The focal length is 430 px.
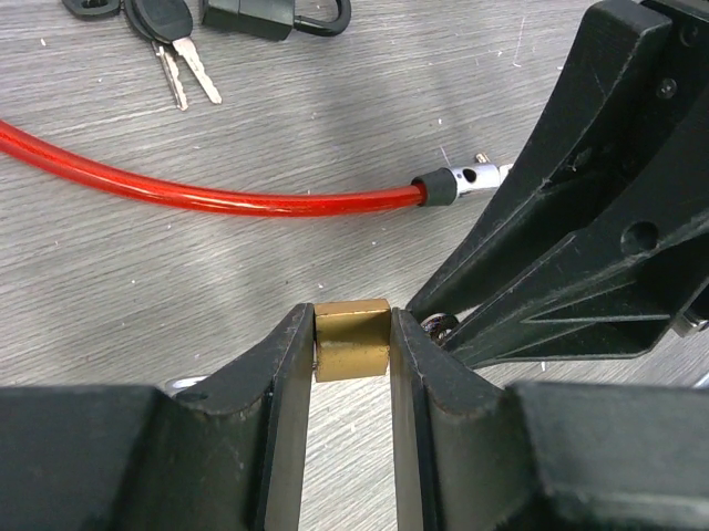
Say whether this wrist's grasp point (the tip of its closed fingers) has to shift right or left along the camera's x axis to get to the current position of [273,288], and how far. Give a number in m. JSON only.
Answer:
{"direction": "left", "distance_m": 0.044}

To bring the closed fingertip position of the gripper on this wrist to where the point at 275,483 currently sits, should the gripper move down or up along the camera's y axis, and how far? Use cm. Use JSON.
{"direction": "down", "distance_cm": 1.9}

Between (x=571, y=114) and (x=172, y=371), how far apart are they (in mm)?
207

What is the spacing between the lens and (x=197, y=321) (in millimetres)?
226

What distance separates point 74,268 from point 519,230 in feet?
0.652

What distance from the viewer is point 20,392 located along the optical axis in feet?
0.113

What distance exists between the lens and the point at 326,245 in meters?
0.260

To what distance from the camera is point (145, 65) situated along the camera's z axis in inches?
8.89

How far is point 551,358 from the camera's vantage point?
0.160 metres

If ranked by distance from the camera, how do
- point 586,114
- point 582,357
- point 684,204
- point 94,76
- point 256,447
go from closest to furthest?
point 256,447, point 684,204, point 586,114, point 582,357, point 94,76

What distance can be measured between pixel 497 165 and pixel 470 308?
183 mm

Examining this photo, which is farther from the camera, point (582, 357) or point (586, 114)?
point (582, 357)

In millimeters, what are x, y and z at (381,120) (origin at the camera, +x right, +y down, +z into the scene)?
(17, -96, 283)

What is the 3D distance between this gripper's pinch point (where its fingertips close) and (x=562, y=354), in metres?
0.081

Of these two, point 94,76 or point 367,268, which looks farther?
point 367,268

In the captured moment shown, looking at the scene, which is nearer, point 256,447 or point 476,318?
point 256,447

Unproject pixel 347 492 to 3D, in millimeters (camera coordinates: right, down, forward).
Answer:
(-4, 132, 252)

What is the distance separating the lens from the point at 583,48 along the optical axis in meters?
0.125

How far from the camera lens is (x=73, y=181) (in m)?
0.208

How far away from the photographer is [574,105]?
13.0 centimetres

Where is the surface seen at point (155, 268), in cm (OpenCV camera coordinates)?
(-10.1, 0.0, 22.0)

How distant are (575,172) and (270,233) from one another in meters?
0.160

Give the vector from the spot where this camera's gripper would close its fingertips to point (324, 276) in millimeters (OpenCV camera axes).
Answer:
(-16, -12, 108)

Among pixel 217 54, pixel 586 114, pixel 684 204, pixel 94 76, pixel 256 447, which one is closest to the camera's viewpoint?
pixel 256 447

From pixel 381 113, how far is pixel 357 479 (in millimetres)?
229

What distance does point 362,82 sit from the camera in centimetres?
28.0

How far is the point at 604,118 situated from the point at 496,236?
47 mm
